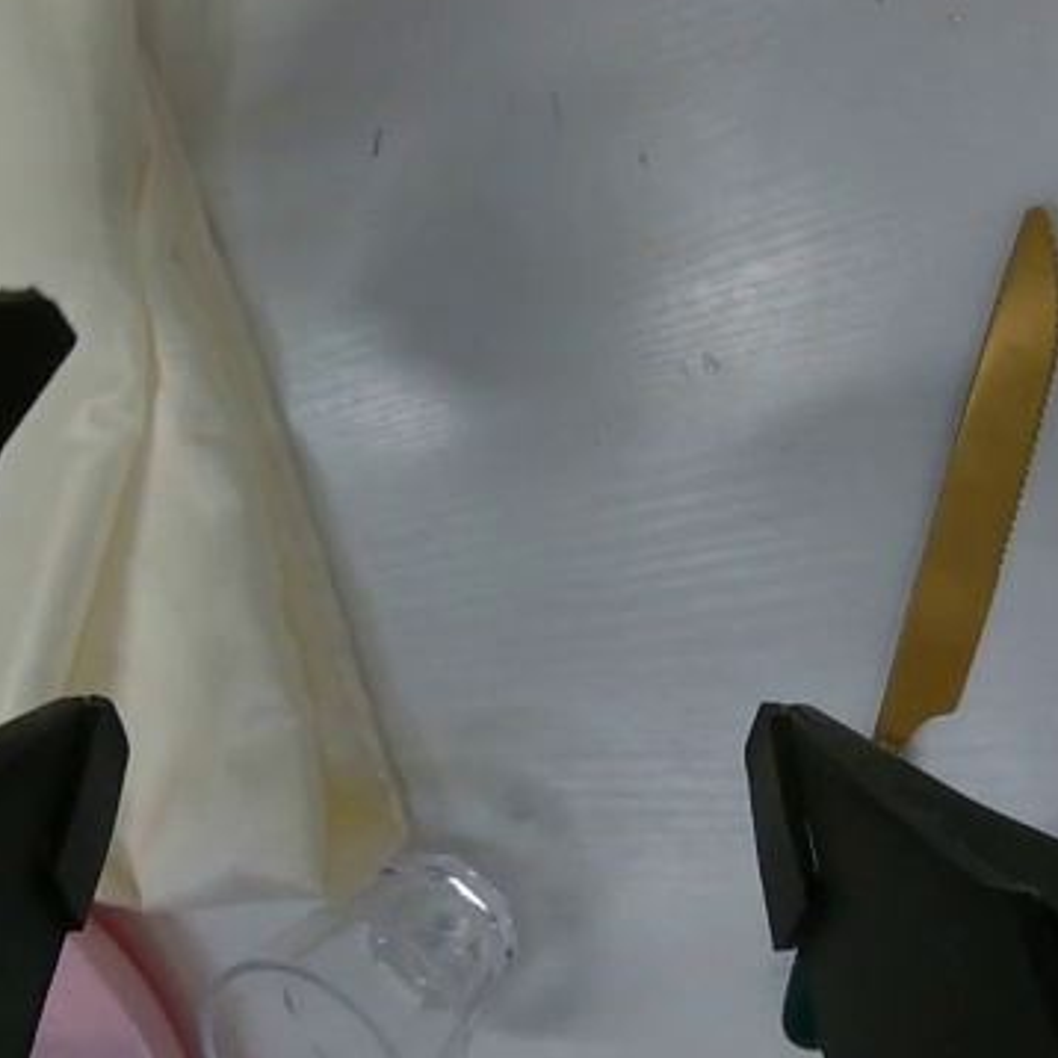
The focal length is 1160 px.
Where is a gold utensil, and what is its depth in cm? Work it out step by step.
Location: (991, 456)
Endpoints: (909, 740), (1054, 240)
Span in the image = √((1054 - 909)² + (740 - 240)²) = 521 px
Real span ≈ 10.7 cm
Distance from the camera = focal length · real span / span in the image = 1160 · 10.7 / 521 = 23.8 cm
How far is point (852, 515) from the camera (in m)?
0.250
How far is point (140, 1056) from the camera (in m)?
0.389
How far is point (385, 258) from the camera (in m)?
0.284
